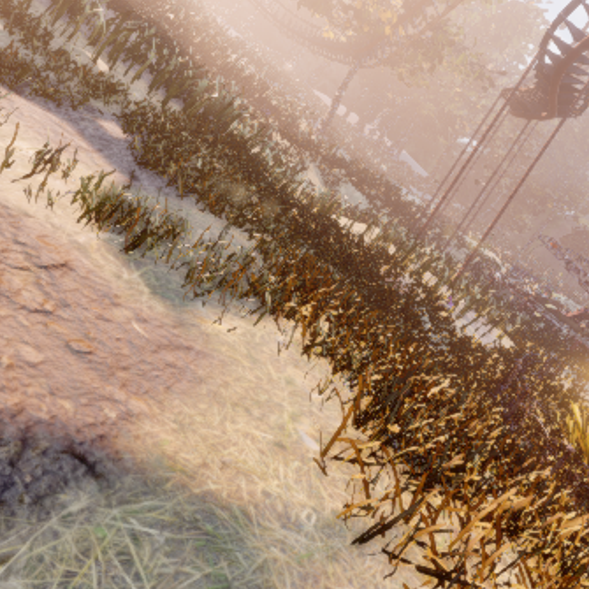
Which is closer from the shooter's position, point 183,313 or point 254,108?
point 183,313

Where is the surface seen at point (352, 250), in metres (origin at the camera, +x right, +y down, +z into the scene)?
(1.54, -1.19, 14.27)

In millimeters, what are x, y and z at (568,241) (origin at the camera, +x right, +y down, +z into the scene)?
(35914, -6953, 68978)

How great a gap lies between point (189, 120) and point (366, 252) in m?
5.33

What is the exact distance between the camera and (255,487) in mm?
3594

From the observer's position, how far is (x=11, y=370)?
3.39 metres

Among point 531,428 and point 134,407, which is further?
point 531,428

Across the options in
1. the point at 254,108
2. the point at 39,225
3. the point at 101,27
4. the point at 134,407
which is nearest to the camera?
the point at 134,407

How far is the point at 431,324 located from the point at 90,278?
10.5 m

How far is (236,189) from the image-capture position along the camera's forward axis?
404 inches

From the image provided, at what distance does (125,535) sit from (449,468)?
306cm

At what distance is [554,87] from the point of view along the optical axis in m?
18.7

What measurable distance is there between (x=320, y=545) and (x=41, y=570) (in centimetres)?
151

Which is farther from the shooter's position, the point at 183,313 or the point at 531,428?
the point at 531,428

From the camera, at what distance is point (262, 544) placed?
10.6 feet

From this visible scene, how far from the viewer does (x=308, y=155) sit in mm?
27142

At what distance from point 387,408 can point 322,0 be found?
36.0m

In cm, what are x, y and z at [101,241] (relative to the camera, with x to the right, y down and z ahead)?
(-171, -52, 539)

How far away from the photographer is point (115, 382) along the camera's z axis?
376 centimetres

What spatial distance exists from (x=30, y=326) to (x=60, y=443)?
999 millimetres

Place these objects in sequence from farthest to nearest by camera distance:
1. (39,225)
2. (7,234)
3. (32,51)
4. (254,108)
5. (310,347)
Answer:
1. (254,108)
2. (32,51)
3. (310,347)
4. (39,225)
5. (7,234)

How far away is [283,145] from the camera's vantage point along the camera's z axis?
82.1 ft

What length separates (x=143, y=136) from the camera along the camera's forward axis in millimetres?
9247
